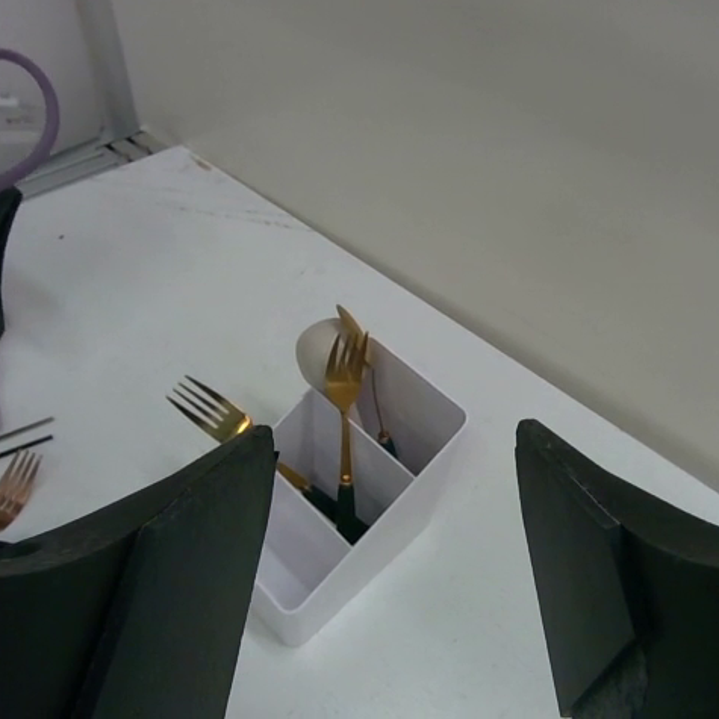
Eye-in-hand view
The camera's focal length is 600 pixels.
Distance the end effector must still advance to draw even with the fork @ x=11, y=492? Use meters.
0.123 meters
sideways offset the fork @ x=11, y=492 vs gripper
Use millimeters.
289 millimeters to the left
